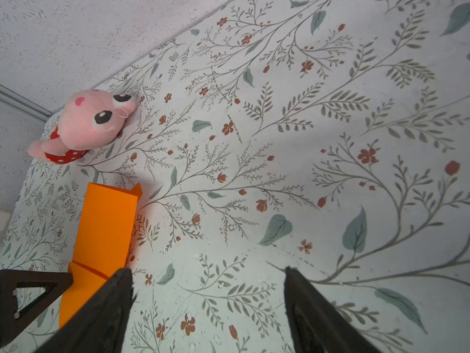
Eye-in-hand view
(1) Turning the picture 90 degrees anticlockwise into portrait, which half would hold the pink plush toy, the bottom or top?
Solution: bottom
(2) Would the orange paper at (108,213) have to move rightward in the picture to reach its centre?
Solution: yes
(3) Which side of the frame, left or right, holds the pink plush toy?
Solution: left
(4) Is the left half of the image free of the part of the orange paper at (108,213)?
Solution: no
